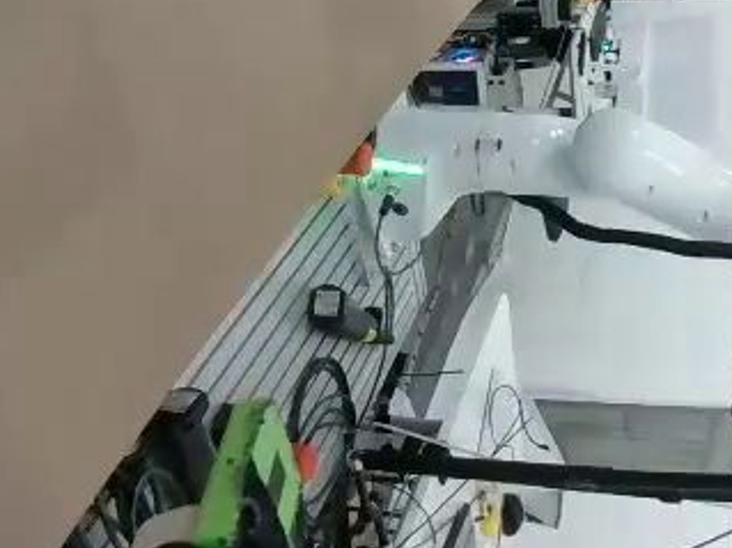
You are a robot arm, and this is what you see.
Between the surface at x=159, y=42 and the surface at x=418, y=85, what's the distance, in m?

Just about 2.811 meters.

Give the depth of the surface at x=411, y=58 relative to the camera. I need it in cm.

Maybe 88.3 centimeters.

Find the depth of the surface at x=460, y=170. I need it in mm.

That's 1068 millimeters.

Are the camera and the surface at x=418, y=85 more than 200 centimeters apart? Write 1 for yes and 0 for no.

1

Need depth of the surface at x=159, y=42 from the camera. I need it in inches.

I'd estimate 18.5 inches.

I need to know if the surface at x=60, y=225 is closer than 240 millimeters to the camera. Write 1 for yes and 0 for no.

0

